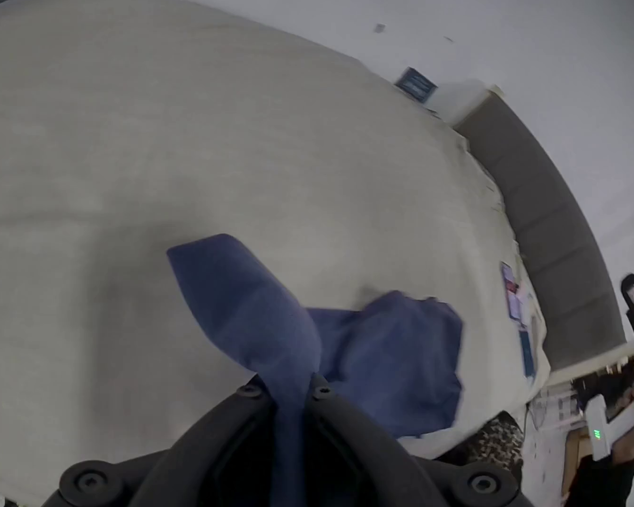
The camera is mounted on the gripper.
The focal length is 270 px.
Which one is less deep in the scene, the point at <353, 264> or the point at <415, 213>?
The point at <353, 264>.

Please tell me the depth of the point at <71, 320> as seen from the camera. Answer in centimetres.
~15.6 cm.

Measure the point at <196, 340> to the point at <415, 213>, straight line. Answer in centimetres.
~44.5 cm.

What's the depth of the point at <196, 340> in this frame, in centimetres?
~21.4 cm.

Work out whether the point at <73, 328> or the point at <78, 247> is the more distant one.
The point at <78, 247>.

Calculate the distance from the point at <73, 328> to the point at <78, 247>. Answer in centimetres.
~7.6 cm.

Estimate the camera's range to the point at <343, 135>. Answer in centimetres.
~48.7 cm.

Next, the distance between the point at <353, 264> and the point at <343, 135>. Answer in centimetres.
~27.5 cm.

